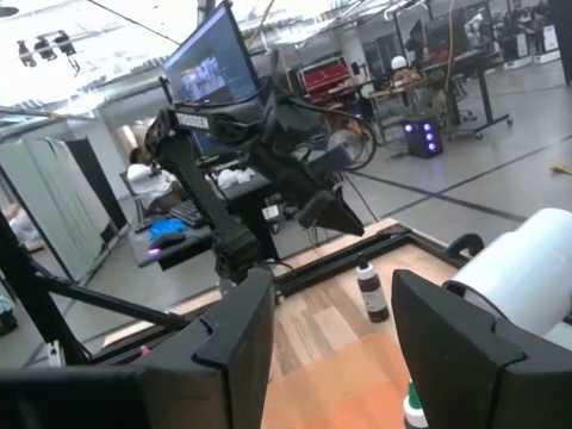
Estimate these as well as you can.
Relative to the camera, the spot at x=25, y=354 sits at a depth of 3.24 m.
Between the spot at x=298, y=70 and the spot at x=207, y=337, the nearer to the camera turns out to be the spot at x=207, y=337.
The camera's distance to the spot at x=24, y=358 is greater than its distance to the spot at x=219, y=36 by 1.98 m.
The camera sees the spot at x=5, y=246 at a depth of 0.67 m.
